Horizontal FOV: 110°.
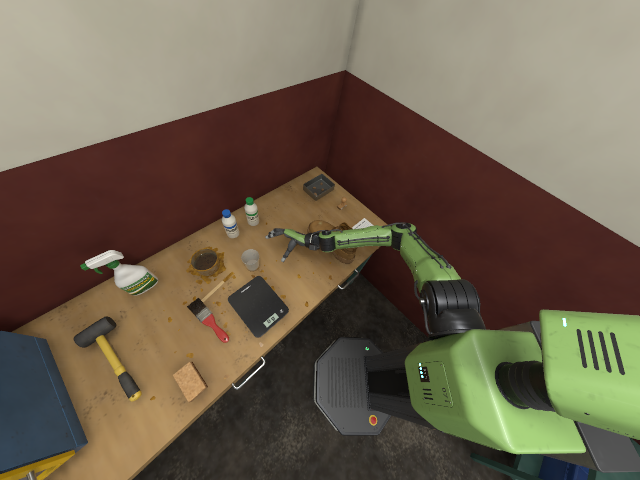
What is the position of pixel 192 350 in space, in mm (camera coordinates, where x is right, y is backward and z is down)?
(-480, -846, 416)

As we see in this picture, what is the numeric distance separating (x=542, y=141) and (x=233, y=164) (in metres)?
1.136

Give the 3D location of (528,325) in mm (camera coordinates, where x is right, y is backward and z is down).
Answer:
(450, -485, 184)

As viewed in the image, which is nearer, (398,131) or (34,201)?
(34,201)

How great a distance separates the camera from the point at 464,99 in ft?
2.682

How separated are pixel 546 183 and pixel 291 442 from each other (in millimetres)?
1814

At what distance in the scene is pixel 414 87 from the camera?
2.994 ft

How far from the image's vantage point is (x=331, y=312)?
1.811m

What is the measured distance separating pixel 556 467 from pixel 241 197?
2160mm

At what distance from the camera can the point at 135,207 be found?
32.06 inches

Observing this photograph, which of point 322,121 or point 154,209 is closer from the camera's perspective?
point 154,209

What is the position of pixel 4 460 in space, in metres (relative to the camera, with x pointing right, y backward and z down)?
(-0.682, -0.486, 0.477)

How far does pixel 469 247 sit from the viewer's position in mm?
1119

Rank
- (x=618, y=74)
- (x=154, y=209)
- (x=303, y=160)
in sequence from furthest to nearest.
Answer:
(x=303, y=160)
(x=154, y=209)
(x=618, y=74)

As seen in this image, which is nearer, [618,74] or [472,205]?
[618,74]

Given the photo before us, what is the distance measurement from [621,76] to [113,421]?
1.734m

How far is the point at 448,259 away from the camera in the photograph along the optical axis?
1250 millimetres

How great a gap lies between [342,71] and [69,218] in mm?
1211

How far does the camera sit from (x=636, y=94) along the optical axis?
0.565 meters

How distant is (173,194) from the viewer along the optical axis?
88.6 cm

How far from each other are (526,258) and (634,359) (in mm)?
930

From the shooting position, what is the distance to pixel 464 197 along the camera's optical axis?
1005mm

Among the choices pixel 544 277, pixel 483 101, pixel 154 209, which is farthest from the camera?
pixel 544 277
